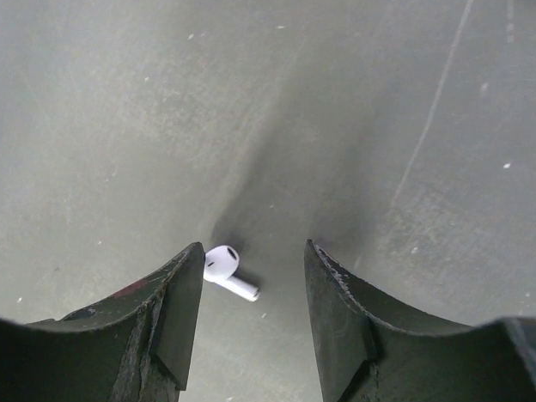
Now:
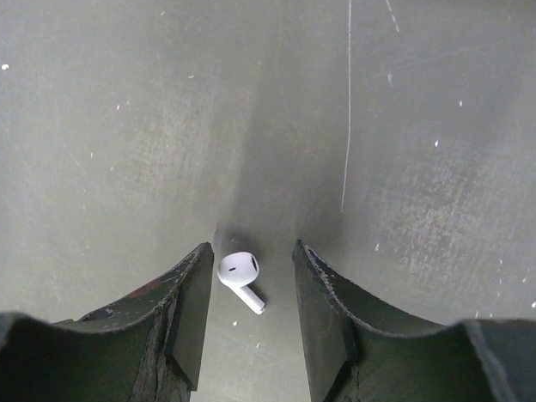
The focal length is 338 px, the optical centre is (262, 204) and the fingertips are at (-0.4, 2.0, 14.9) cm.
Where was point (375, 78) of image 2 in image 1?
[469, 84]
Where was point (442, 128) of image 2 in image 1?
[517, 152]
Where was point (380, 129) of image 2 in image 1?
[456, 136]
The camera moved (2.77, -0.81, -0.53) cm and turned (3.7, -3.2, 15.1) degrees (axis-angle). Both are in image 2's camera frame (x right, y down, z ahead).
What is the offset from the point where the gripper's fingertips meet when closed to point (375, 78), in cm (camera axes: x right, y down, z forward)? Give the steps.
Same point in image 1: (469, 84)
Lens distortion: small
With the camera's turn undone = (469, 84) rotated by (-3.7, 3.2, -15.1) degrees = (453, 52)
Disparity in x = 453 - 375 = 78 px
Pixels from centre = 453 - 262 = 191 px
Depth = (focal length * move right - pixels from centre * move ahead) / disparity = (338 * 2.77 - 191 * (-0.53)) / 78 = (936.26 - (-101.23)) / 78 = 1037.49 / 78 = 13.3 cm
Right of the camera = (x - centre x) * depth / focal length = (375 - 262) * 13.3 / 338 = 4.4 cm
Down from the camera = (y - centre y) * depth / focal length = (78 - 204) * 13.3 / 338 = -5.0 cm
Offset = (right, down, depth) - fingertips = (4.4, -5.0, 13.3) - (-0.4, 2.0, 14.9) = (4.8, -7.0, -1.6) cm
Between the fingers? no
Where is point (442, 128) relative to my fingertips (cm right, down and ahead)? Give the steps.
Same point in image 1: (517, 152)
Lens distortion: small
With the camera's turn undone = (517, 152) rotated by (-3.7, 3.2, -15.1) degrees = (523, 103)
Disparity in x = 523 - 442 = 81 px
Pixels from centre = 523 - 262 = 261 px
Depth = (focal length * move right - pixels from centre * move ahead) / disparity = (338 * 2.77 - 261 * (-0.53)) / 81 = (936.26 - (-138.33)) / 81 = 1074.59 / 81 = 13.3 cm
Right of the camera = (x - centre x) * depth / focal length = (442 - 262) * 13.3 / 338 = 7.1 cm
Down from the camera = (y - centre y) * depth / focal length = (128 - 204) * 13.3 / 338 = -3.0 cm
Offset = (right, down, depth) - fingertips = (7.1, -3.0, 13.3) - (-0.4, 2.0, 14.9) = (7.5, -5.0, -1.6) cm
Between the fingers? no
